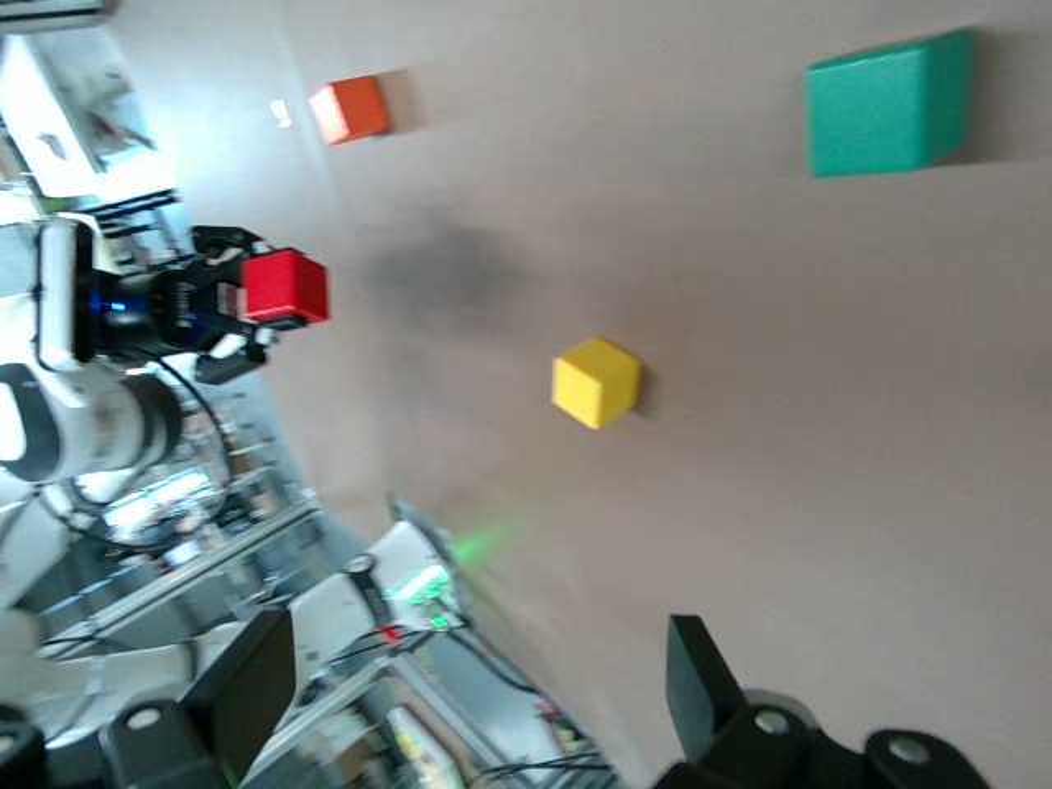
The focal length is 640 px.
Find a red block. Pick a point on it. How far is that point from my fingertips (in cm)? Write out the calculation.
Where the fingertips would meet: pixel (488, 628), depth ≈ 16.4 cm
Red block: pixel (286, 286), depth ≈ 49.7 cm
Forward = object depth − fingertip depth = 49.7 − 16.4 = 33.3 cm
Right of the fingertips ≈ -18.0 cm
Down from the fingertips ≈ -14.6 cm
Distance = √(forward² + right² + down²) = √(33.3² + (-18.0)² + (-14.6)²) = 40.6 cm
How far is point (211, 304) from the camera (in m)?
0.517
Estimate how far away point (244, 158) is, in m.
0.958
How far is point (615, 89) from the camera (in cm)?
41.8
